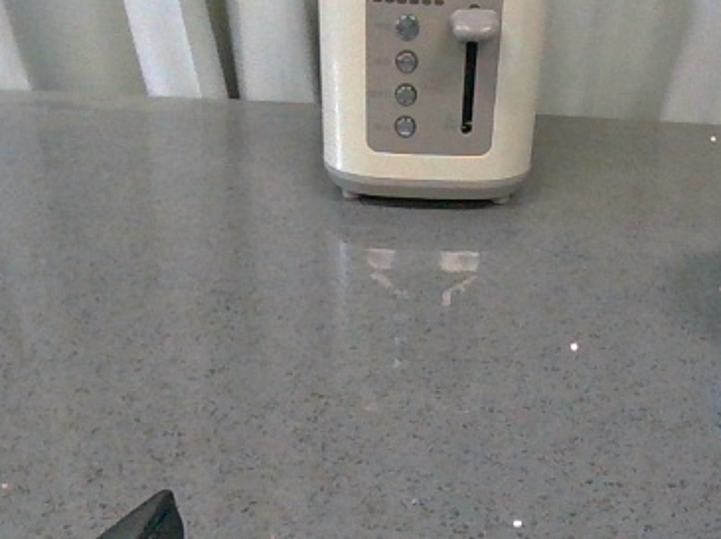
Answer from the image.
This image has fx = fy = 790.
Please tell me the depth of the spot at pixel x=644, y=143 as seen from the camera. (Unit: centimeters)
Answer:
Around 73.3 centimeters.
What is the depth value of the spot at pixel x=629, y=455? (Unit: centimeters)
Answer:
Around 32.8 centimeters.
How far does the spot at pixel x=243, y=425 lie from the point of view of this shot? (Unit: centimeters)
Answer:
Around 35.3 centimeters.
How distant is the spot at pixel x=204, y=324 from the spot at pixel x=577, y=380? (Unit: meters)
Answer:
Around 0.201 meters.
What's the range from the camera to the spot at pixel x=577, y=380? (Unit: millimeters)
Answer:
Around 380 millimeters.
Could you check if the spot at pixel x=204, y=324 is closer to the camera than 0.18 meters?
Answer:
Nope.
